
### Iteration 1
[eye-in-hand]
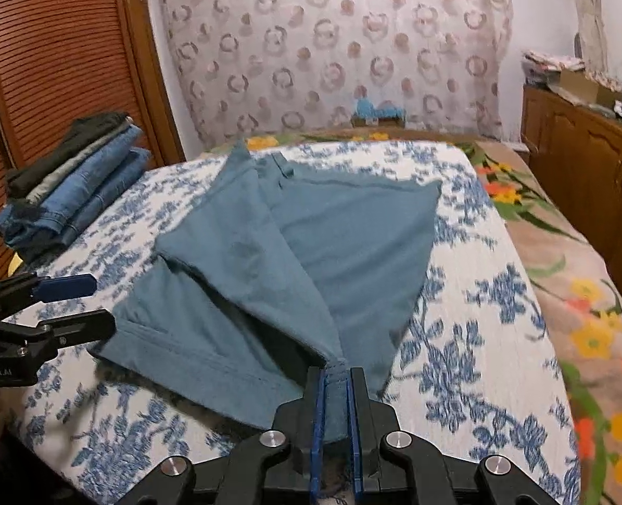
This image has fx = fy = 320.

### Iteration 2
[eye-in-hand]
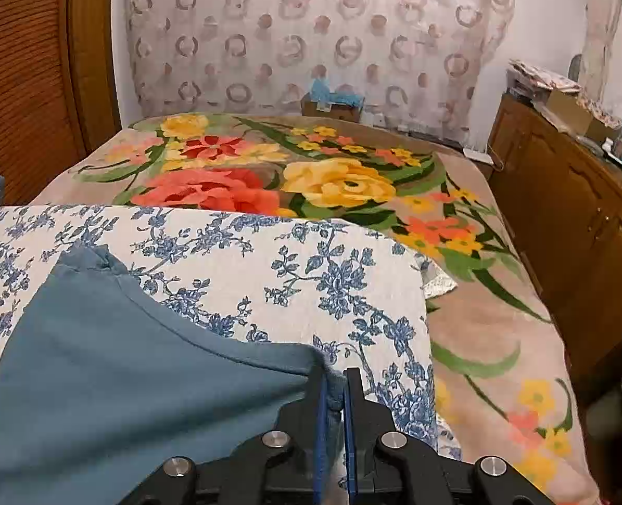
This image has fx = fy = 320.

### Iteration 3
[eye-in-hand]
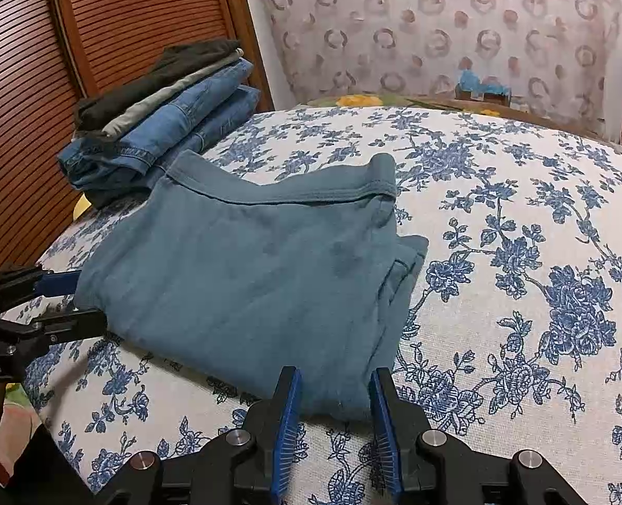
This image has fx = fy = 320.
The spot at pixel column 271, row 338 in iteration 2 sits 19.1 cm from the camera.
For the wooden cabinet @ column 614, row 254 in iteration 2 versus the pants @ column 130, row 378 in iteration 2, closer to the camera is the pants.
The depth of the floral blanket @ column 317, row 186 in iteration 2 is 83.4 cm.
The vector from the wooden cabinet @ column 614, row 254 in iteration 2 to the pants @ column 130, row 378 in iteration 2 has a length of 124.0 cm.
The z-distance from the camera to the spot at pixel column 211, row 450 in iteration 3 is 6.6 cm.
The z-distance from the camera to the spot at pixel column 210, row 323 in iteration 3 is 15.4 cm.
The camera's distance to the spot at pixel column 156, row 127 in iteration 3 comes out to 31.5 cm.
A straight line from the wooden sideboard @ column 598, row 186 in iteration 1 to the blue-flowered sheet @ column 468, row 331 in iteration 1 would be 145.5 cm long.
